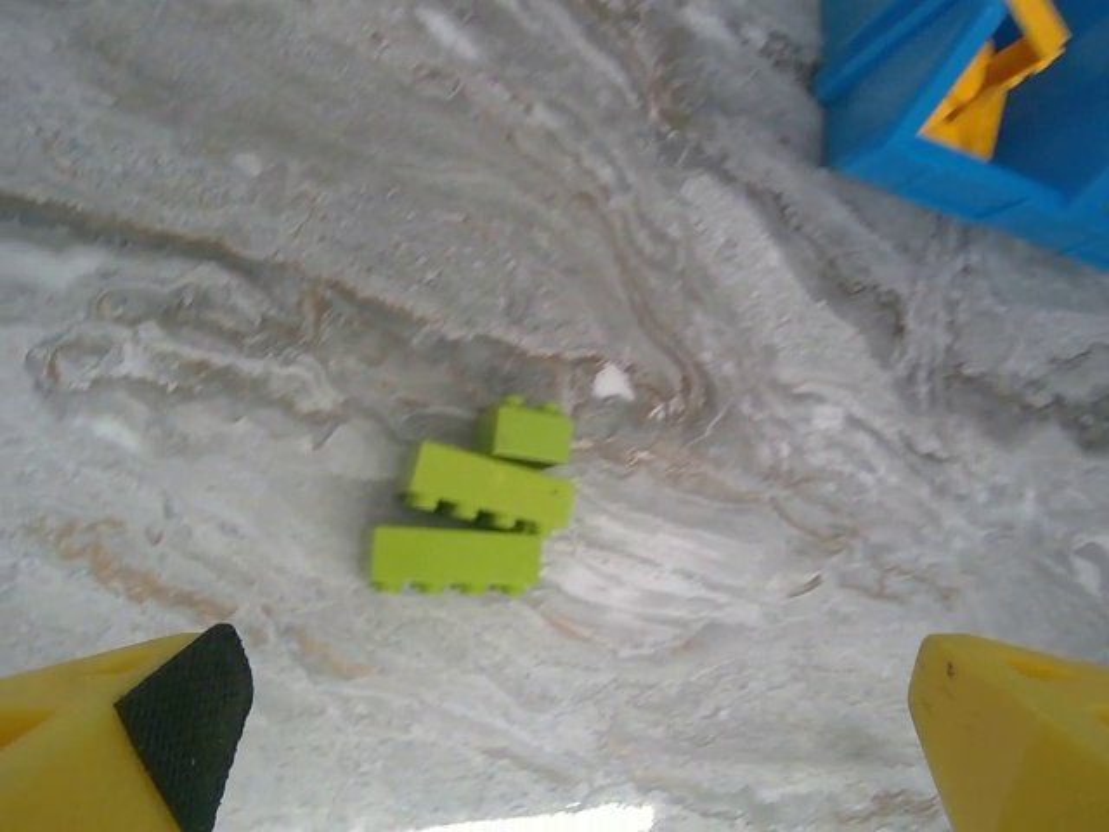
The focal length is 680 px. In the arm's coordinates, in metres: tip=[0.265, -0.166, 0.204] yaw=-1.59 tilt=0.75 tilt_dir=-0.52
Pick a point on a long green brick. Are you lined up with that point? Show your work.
Long green brick: at (460, 484)
Spot straight below the gripper: (370, 594)
Offset right in the image ≈ 0.026 m
Offset up in the image ≈ 0.042 m
Image right, in the arm's axes = (cos(yaw), sin(yaw)) = (cos(-1.59), sin(-1.59)) = (-0.019, -1.000)
Image up, in the arm's axes = (-sin(yaw), cos(yaw)) = (1.000, -0.019)
Move = offset right × image right + offset up × image up = 0.026 × (-0.019, -1.000) + 0.042 × (1.000, -0.019) = (0.042, -0.027) m
New position = tip + move = (0.265, -0.166) + (0.042, -0.027) = (0.307, -0.193) m
Distance to move = √(0.042² + (-0.027)²) = 0.050 m
Lined up (within 0.02 m)? 0.050 ≥ 0.02, so no
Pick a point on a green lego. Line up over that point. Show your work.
Green lego: at (472, 562)
Spot straight below the gripper: (370, 594)
Offset right in the image ≈ 0.032 m
Offset up in the image ≈ 0.013 m
Image right, in the arm's axes = (cos(yaw), sin(yaw)) = (cos(-1.59), sin(-1.59)) = (-0.019, -1.000)
Image up, in the arm's axes = (-sin(yaw), cos(yaw)) = (1.000, -0.019)
Move = offset right × image right + offset up × image up = 0.032 × (-0.019, -1.000) + 0.013 × (1.000, -0.019) = (0.012, -0.032) m
New position = tip + move = (0.265, -0.166) + (0.012, -0.032) = (0.277, -0.198) m
Distance to move = √(0.012² + (-0.032)²) = 0.034 m
Lined up before the move (within 0.02 m)? 0.034 ≥ 0.02, so no
